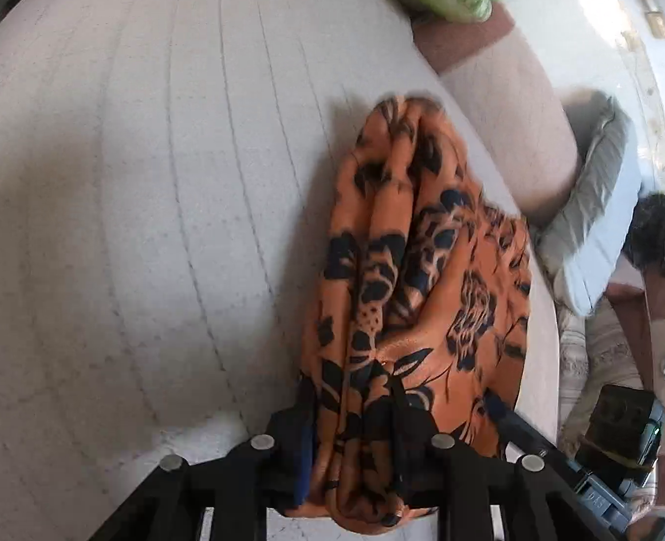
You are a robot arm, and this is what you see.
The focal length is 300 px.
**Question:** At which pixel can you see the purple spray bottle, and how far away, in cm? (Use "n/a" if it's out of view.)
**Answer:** n/a

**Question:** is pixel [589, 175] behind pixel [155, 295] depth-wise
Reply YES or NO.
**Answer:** YES

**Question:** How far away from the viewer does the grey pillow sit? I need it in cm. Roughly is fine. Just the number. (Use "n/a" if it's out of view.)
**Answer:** 47

